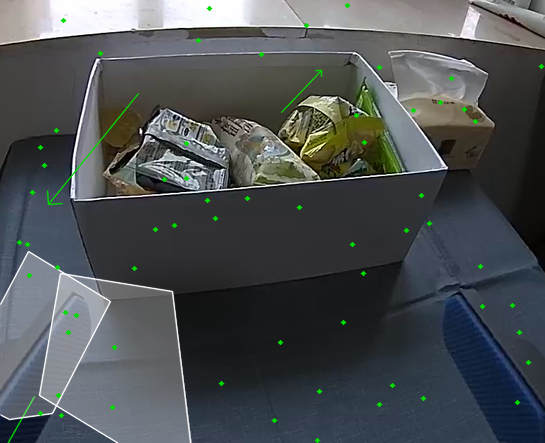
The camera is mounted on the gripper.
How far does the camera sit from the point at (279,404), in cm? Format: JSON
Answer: {"answer_cm": 30.7}
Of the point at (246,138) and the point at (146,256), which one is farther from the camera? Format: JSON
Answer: {"answer": "point at (246,138)"}
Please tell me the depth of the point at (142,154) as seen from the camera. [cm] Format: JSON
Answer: {"answer_cm": 33.5}
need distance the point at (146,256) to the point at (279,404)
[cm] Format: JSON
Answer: {"answer_cm": 15.1}
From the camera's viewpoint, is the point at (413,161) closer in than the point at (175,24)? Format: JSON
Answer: {"answer": true}
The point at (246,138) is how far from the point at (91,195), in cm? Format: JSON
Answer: {"answer_cm": 15.8}
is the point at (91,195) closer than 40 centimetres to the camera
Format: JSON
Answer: {"answer": true}
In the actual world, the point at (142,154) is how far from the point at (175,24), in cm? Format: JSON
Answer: {"answer_cm": 19.9}
